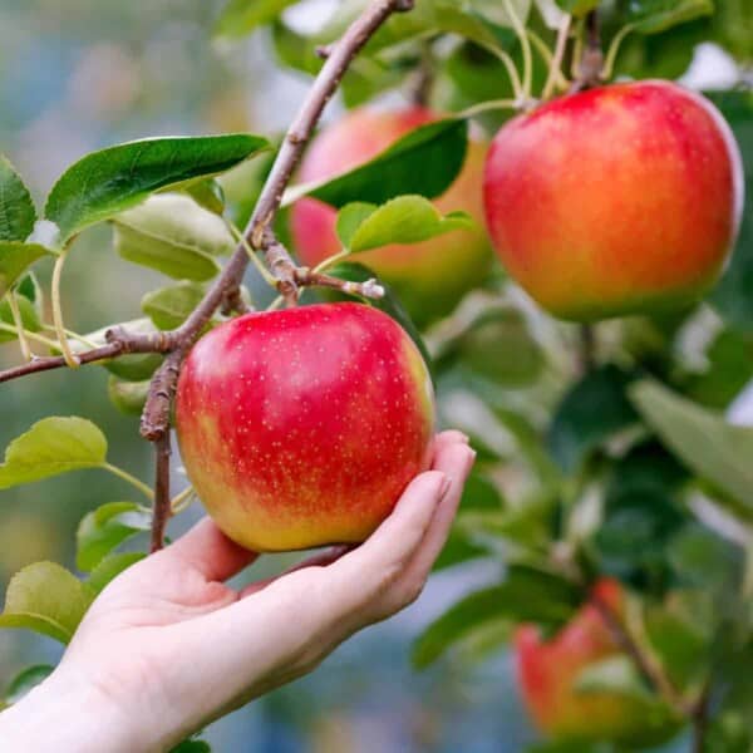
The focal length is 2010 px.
**Question:** Find the depth of the red apple @ (615, 200).
A) 137.1 centimeters B) 97.2 centimeters C) 68.9 centimeters D) 193.5 centimeters
**Answer:** C) 68.9 centimeters

**Question:** How far does the camera sit from pixel (678, 218)?
A) 120.5 centimeters B) 68.8 centimeters C) 39.2 centimeters
**Answer:** B) 68.8 centimeters

**Question:** Could you check if the thin twig @ (161, 492) is closer to the camera than 30 centimeters?
A) Yes B) No
**Answer:** B) No

